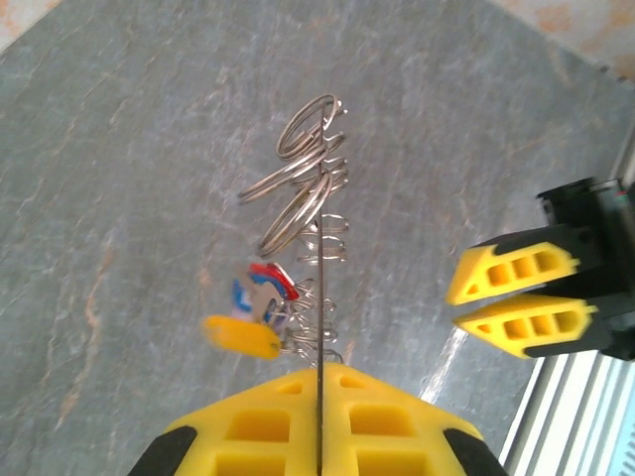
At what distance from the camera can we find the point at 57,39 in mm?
457

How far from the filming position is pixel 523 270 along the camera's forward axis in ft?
0.665

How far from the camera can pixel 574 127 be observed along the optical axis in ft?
1.740

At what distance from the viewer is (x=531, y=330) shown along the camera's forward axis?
0.657 feet

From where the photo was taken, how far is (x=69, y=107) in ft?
1.434

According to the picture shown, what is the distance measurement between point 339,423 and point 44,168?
46.8 centimetres

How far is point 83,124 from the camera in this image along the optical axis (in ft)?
1.424

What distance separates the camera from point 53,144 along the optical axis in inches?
16.66

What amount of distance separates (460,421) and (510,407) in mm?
425

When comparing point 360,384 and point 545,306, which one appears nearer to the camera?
point 360,384

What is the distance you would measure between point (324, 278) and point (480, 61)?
0.379 m

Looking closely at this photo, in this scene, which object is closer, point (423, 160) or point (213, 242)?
point (213, 242)

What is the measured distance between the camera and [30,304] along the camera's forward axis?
0.377 metres

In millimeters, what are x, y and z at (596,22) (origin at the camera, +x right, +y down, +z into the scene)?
(429, -327, 585)

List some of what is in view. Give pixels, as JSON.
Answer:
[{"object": "blurred yellow tag", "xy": [241, 334]}, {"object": "keyring", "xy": [302, 335]}, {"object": "red-and-blue tag", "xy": [263, 285]}]

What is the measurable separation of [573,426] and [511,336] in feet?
1.046

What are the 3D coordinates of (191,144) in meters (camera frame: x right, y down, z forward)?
(-0.138, -0.108, 0.445)

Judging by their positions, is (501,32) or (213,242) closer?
(213,242)
